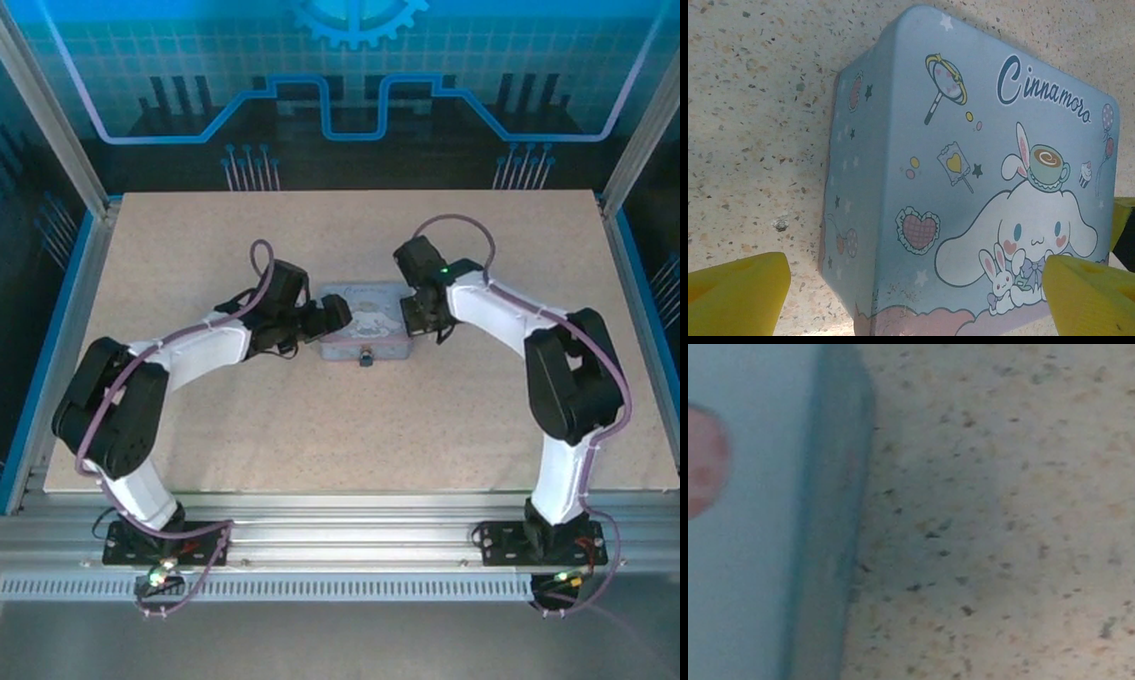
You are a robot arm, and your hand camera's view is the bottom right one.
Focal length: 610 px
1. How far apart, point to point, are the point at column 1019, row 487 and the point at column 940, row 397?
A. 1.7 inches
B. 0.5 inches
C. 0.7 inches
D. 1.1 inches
D.
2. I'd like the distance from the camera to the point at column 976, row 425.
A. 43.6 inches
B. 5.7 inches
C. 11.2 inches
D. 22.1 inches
B.
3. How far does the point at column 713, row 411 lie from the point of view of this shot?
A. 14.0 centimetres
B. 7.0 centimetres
B.
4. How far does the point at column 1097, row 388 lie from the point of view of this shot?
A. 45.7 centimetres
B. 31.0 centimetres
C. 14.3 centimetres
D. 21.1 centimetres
C.
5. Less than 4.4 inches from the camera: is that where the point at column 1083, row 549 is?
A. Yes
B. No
B.
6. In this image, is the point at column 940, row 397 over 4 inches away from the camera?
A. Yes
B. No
A.
